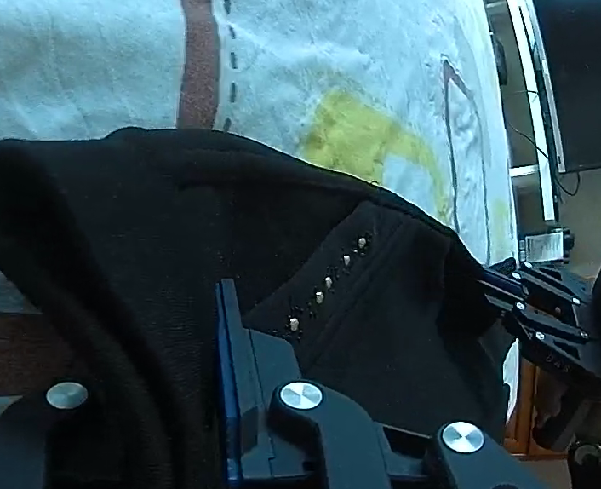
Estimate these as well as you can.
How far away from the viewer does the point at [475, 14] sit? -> 86.3 centimeters
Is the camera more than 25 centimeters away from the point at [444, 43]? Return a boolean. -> true
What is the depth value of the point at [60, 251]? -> 8.2 centimeters
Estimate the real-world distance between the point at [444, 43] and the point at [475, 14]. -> 44.9 centimeters
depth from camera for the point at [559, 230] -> 182.9 centimeters
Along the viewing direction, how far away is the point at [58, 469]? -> 6.6 centimeters
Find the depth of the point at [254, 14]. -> 16.8 centimeters
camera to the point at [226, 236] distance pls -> 13.4 centimeters
